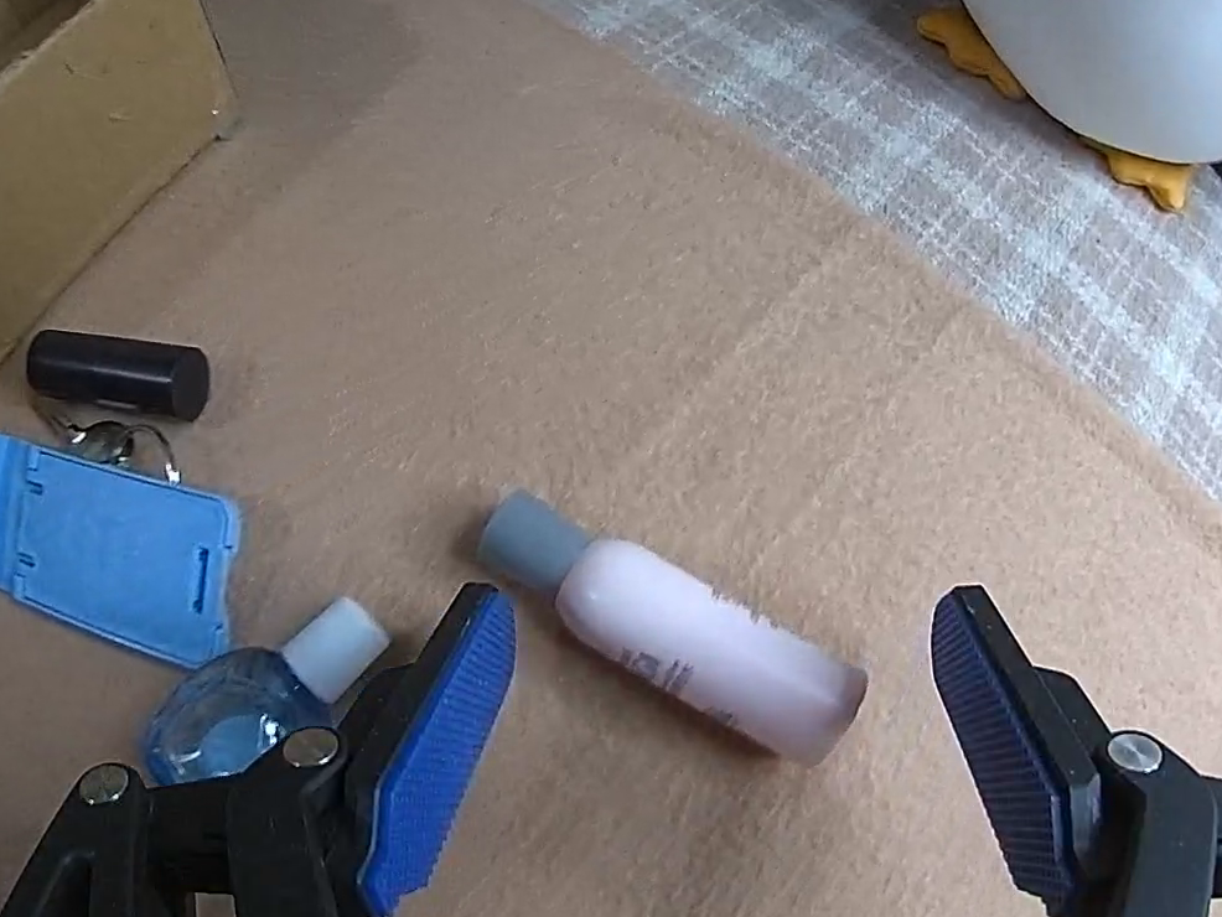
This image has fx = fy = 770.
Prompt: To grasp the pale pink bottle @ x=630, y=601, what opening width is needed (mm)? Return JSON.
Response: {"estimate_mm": 19}

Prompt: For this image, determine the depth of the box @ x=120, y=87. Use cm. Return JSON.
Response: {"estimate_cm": 13.1}

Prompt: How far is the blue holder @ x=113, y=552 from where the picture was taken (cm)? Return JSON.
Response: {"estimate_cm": 11.9}

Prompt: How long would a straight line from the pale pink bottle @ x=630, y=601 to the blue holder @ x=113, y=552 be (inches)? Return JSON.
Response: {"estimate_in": 4.3}

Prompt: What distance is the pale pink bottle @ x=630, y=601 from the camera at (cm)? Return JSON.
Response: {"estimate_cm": 12.4}

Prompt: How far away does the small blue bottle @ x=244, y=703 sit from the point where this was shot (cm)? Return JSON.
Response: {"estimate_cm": 11.1}

